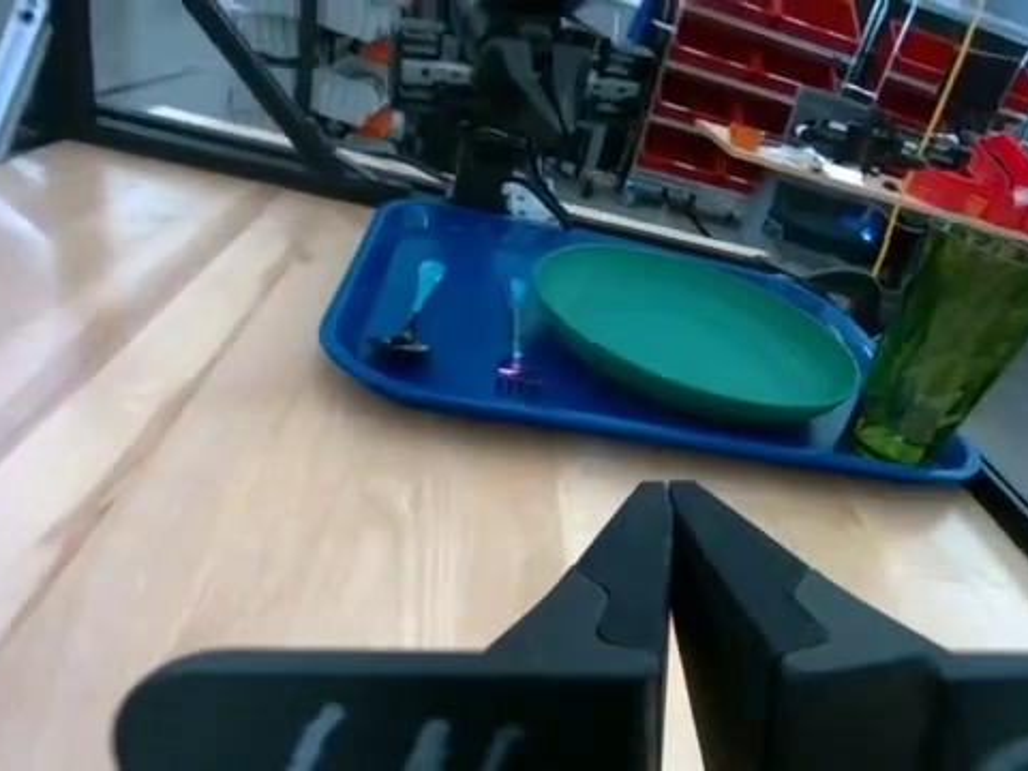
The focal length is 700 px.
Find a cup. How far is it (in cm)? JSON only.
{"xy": [986, 288], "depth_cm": 39.2}
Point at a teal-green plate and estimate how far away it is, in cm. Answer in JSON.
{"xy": [671, 324], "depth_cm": 55.8}
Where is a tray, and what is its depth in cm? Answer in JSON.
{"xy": [491, 247], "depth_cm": 62.0}
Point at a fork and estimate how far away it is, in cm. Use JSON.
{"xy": [515, 382], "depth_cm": 42.6}
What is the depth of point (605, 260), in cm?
57.6
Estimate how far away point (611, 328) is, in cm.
52.1
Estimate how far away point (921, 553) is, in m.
0.385
